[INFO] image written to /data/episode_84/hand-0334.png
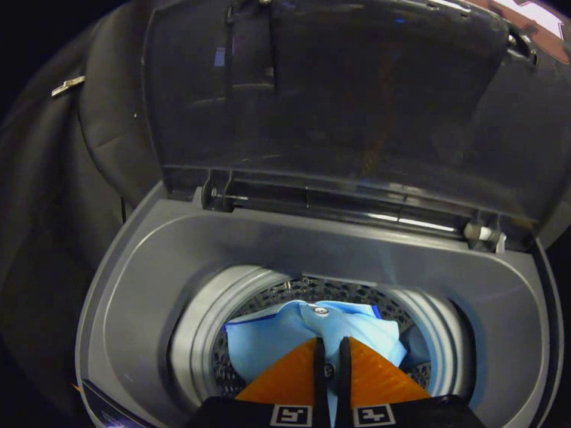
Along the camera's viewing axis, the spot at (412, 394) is six centimetres out.
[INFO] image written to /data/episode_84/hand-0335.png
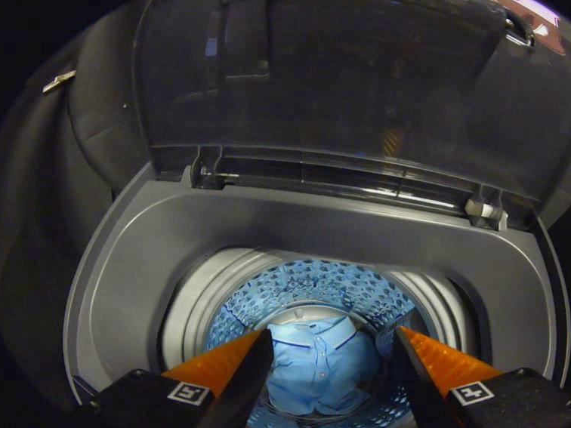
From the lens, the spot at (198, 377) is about eight centimetres away.
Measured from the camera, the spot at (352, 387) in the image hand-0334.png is seven centimetres away.
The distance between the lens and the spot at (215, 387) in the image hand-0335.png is seven centimetres.
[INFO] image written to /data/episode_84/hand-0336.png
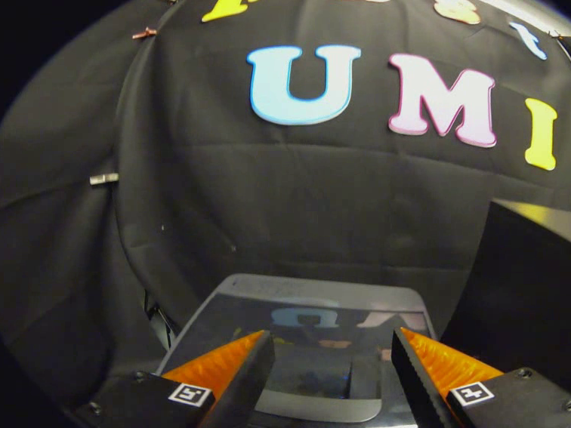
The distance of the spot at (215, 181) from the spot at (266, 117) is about thirty-four centimetres.
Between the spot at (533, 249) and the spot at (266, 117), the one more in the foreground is the spot at (533, 249).
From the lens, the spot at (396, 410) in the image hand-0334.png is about five centimetres away.
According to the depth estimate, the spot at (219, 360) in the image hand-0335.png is ten centimetres from the camera.
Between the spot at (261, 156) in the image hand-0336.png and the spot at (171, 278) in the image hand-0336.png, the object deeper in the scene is the spot at (171, 278) in the image hand-0336.png.
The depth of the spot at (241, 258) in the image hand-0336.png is one hundred five centimetres.
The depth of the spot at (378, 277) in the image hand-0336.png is ninety-four centimetres.
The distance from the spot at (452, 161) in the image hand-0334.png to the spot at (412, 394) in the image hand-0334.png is twenty-three centimetres.
